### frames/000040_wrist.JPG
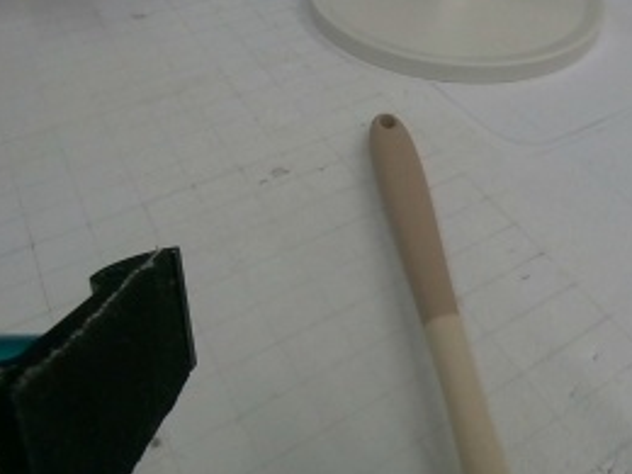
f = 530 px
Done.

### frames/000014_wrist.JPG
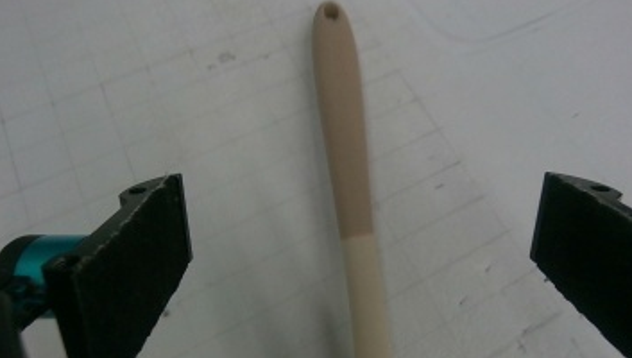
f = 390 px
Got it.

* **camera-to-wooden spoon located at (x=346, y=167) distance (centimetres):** 18
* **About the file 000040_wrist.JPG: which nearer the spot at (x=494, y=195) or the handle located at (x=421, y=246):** handle located at (x=421, y=246)
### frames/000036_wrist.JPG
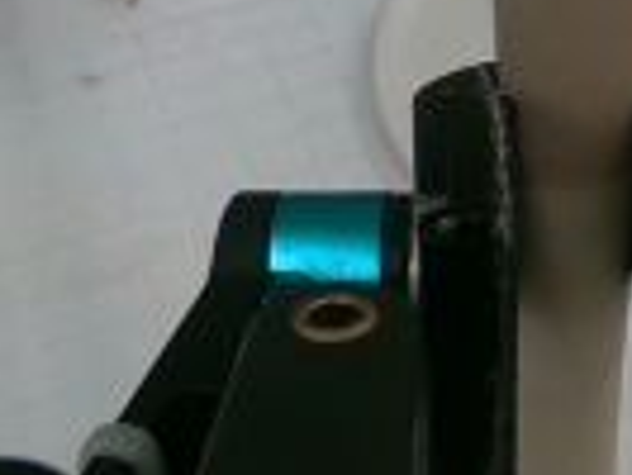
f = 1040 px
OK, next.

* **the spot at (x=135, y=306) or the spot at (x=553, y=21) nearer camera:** spot at (x=553, y=21)
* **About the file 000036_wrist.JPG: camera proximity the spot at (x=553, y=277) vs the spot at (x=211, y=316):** spot at (x=211, y=316)
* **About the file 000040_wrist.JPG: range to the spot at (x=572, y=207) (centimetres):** 24
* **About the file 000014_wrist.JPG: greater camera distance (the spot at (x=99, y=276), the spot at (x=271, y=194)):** spot at (x=271, y=194)
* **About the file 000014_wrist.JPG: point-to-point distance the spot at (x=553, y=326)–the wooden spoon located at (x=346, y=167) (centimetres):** 11
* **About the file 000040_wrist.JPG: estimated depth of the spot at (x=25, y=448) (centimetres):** 6
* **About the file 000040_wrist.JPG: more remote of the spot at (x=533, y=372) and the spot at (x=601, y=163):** spot at (x=601, y=163)
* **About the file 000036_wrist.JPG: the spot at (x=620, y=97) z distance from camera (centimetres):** 9
